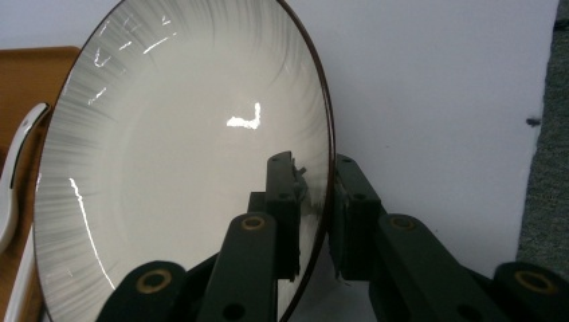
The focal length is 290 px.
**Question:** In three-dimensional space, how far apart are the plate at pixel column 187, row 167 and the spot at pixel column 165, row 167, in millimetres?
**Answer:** About 16 mm.

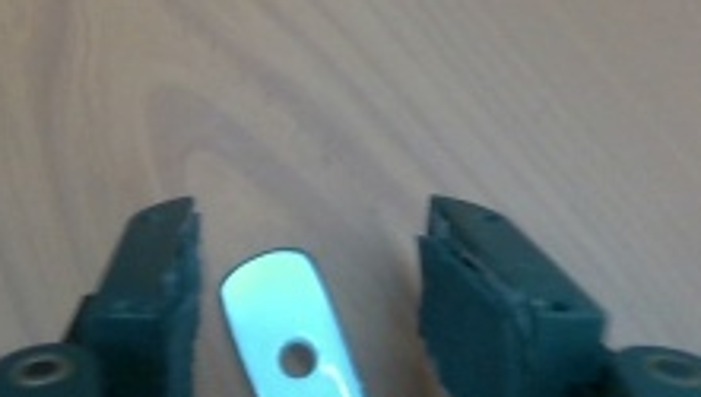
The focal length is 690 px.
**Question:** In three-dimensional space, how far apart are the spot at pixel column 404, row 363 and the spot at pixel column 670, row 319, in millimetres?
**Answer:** About 45 mm.

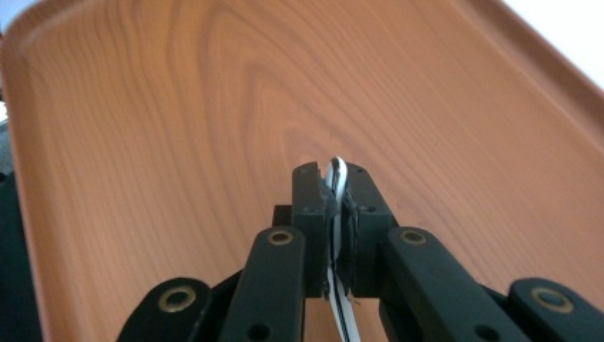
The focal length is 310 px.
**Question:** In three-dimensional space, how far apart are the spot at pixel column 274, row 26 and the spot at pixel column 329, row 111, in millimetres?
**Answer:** About 68 mm.

